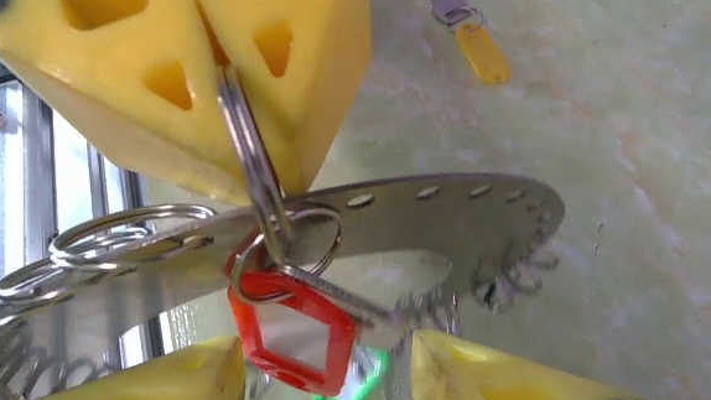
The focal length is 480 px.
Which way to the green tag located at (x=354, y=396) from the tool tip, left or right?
Right.

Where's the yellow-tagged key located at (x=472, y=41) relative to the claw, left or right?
right

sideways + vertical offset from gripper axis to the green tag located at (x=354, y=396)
Go 15 mm to the right and 111 mm down.

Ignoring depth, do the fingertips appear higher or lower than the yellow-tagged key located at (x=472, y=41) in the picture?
In the picture, the fingertips appear lower than the yellow-tagged key located at (x=472, y=41).

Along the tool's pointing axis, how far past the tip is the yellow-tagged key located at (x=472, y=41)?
247 mm in the pointing direction.

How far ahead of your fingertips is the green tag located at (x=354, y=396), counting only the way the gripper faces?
Something like 83 mm.

